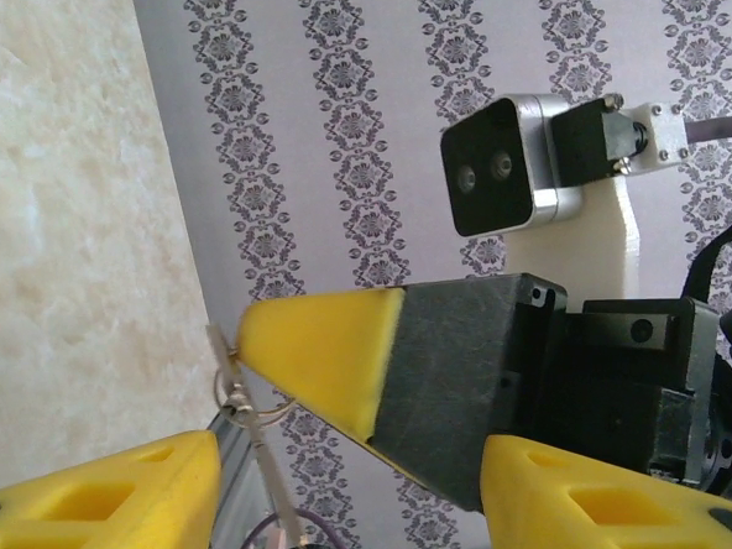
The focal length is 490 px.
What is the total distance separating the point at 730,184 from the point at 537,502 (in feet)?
2.221

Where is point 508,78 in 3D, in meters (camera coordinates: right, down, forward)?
(0.166, -0.229, 0.573)

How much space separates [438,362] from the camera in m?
0.113

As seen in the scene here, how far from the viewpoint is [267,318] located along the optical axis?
4.60 inches

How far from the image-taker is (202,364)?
49.9 centimetres

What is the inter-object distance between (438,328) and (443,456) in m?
0.029

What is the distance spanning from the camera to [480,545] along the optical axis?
65.6 cm

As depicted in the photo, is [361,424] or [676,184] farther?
[676,184]

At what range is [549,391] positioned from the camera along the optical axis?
133 mm

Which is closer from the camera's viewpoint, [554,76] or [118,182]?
[118,182]

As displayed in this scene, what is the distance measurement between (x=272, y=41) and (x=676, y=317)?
559 millimetres

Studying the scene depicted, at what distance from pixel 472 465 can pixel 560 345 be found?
0.045 meters

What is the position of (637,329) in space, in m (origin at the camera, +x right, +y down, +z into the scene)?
(0.069, 0.014, 0.125)

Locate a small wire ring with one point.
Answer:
(247, 406)

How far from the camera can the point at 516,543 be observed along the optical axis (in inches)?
3.04

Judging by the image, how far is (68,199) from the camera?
12.64 inches

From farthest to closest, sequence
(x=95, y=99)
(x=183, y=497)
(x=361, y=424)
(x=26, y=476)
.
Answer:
(x=95, y=99), (x=26, y=476), (x=361, y=424), (x=183, y=497)

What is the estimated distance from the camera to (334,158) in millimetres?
584

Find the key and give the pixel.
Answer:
[221,349]
